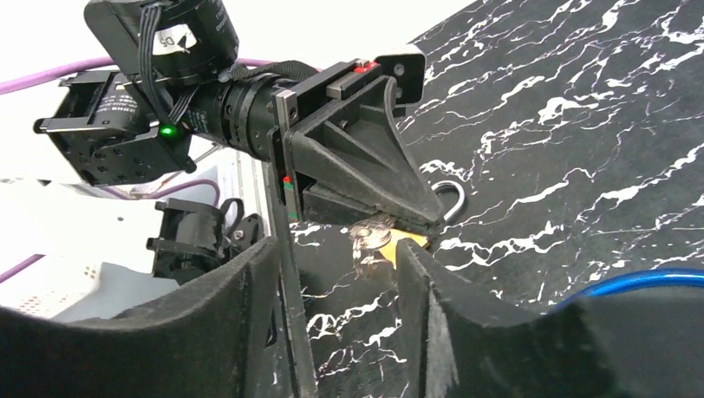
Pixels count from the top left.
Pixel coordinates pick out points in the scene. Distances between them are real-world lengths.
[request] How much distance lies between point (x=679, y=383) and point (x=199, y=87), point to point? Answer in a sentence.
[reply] A straight line from point (x=679, y=383) to point (x=199, y=87) would be 27.1 cm long.
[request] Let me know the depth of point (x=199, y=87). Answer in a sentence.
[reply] Along the camera's viewing axis, point (x=199, y=87) is 25.1 cm out.
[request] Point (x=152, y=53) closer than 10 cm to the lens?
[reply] no
